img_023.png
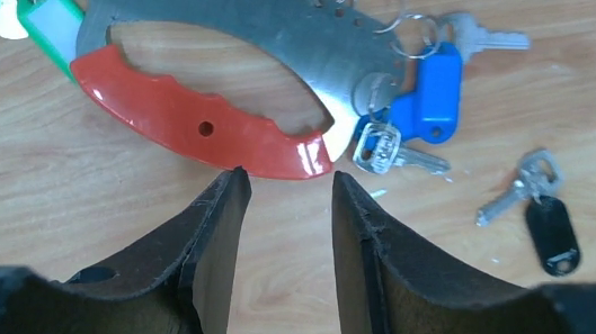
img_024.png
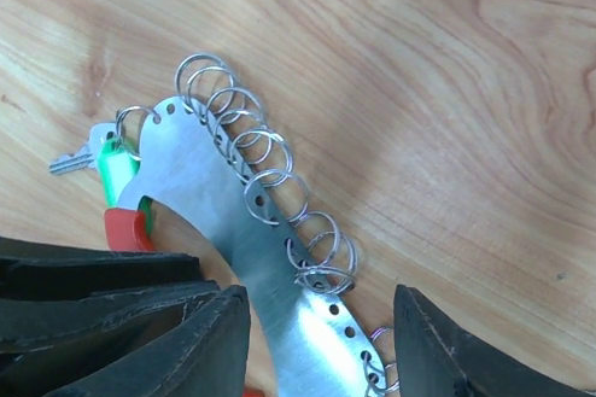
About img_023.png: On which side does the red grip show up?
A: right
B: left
B
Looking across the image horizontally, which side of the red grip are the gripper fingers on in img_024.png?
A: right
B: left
A
